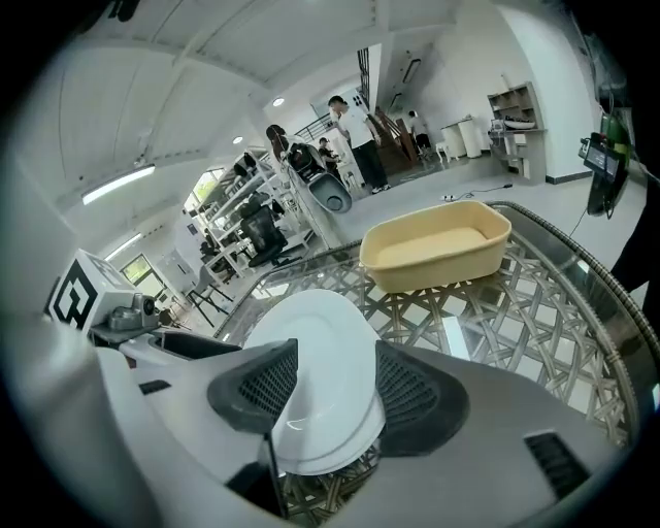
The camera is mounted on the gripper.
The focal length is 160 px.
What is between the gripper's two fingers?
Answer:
White plates, one on top of another, are between the fingers.
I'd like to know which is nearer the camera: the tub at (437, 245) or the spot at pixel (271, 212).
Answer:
The tub at (437, 245).
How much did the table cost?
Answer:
The photo can't show what the table cost.
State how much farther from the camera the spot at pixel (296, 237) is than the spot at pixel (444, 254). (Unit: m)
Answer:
Roughly 2.6 meters.
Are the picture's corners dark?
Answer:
Yes, the corners are black around the rounded wide-angle view.
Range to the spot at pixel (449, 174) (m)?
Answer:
Roughly 2.0 meters.
